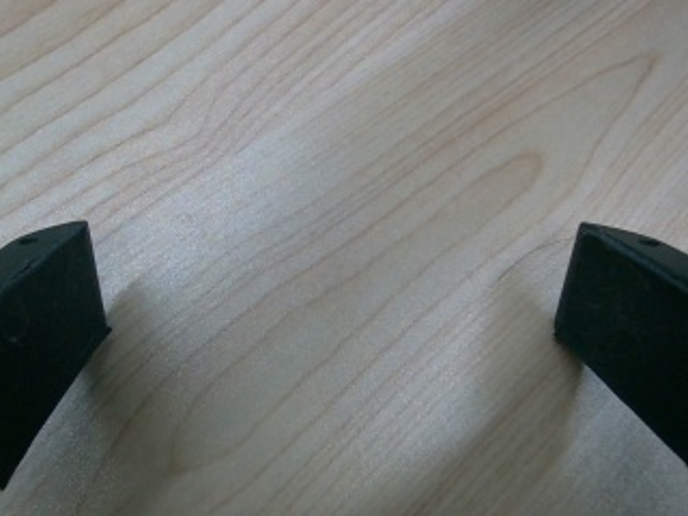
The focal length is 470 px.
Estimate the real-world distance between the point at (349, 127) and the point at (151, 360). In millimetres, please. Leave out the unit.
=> 70
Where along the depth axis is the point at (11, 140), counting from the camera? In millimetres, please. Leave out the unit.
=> 105
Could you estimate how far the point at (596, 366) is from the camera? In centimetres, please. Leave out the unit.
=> 8.3
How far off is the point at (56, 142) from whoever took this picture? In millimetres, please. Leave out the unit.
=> 106
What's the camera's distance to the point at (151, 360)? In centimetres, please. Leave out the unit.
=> 9.1
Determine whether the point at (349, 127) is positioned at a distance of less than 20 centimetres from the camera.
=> yes
